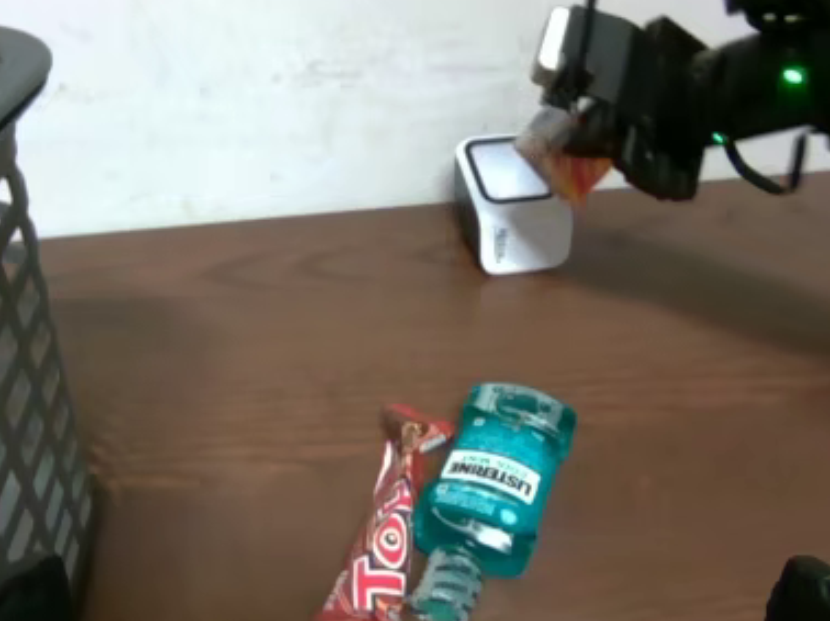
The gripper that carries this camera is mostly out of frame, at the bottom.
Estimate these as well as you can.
For the tool tip to get to the red wrapper at (359, 608), move it 3.0 cm to the left, 22.0 cm down and 20.6 cm forward.
In the left-right direction, the teal bottle is displaced from the claw by 4.0 cm to the right.
Depth-wise, along the approach, the teal bottle lies in front of the fingers by 25.8 cm.
